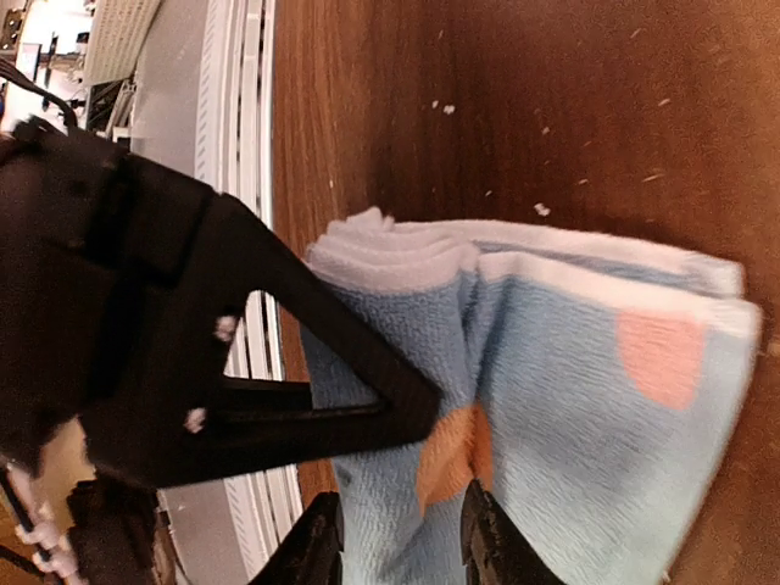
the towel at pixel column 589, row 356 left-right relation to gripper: right
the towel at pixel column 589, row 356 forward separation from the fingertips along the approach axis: 1 in
